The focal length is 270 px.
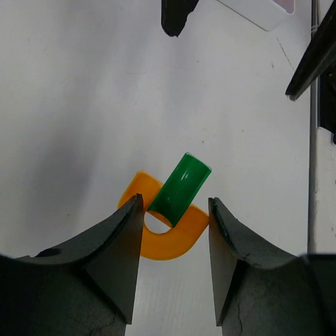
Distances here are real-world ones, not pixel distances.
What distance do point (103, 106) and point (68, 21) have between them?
91 mm

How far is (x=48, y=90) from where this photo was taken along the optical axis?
257 millimetres

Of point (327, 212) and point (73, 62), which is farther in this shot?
point (327, 212)

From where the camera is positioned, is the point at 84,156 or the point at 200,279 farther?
the point at 200,279

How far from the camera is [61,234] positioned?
240 mm

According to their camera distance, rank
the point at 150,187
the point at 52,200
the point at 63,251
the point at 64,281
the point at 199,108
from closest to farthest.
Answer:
1. the point at 64,281
2. the point at 63,251
3. the point at 150,187
4. the point at 52,200
5. the point at 199,108

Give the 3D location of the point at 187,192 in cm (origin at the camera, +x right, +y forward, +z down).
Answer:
(0.9, 13.1, 1.2)

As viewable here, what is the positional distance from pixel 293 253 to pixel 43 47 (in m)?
0.379

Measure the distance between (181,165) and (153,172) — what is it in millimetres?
157

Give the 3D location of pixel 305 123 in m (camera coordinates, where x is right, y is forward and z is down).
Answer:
(0.220, 0.423, -0.071)

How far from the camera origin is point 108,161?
270mm

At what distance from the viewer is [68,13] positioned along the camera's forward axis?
0.280m

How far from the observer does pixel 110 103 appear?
0.925 ft

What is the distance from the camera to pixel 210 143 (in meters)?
0.329

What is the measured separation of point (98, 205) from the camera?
0.258m

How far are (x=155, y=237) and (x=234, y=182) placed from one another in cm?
20.9

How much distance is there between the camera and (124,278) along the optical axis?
0.100m
